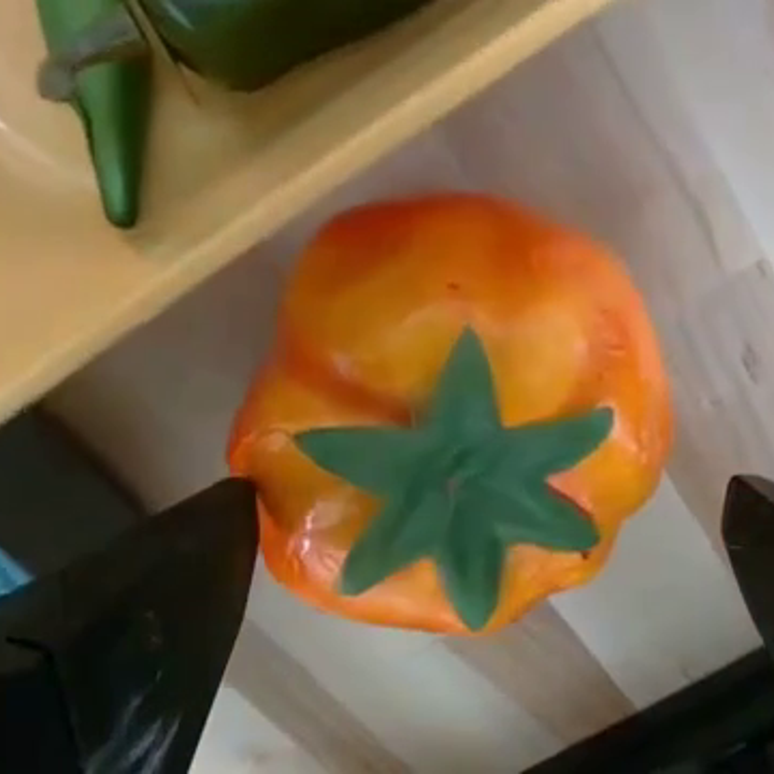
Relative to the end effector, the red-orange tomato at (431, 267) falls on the left.
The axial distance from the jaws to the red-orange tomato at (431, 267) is 0.6 cm.
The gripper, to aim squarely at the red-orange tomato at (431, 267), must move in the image up.
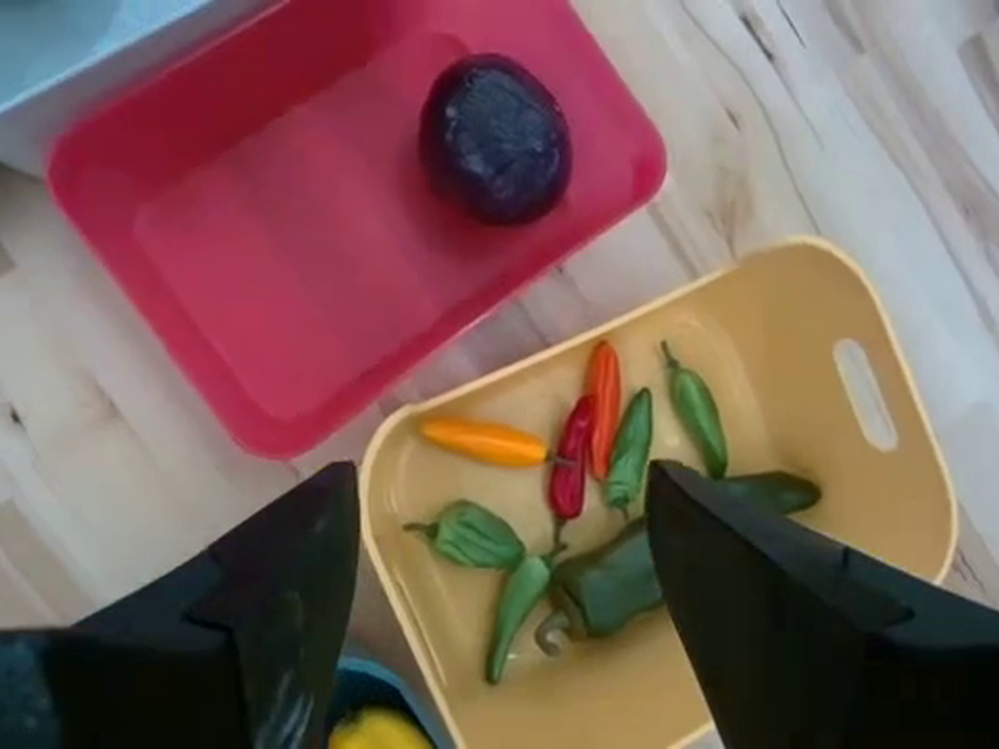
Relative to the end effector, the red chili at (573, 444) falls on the right.
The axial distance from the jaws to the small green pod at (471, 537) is 14.5 cm.
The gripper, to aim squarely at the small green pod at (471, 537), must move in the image down.
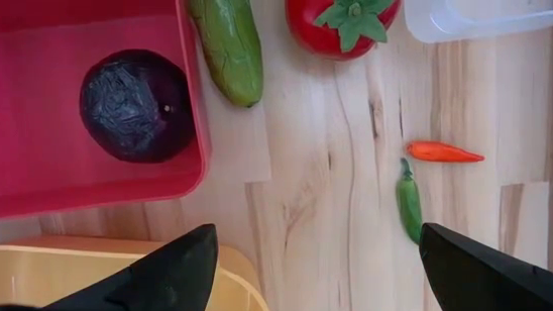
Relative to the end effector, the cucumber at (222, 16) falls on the left.
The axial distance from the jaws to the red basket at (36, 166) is 12.6 cm.
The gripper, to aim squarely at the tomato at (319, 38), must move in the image up.
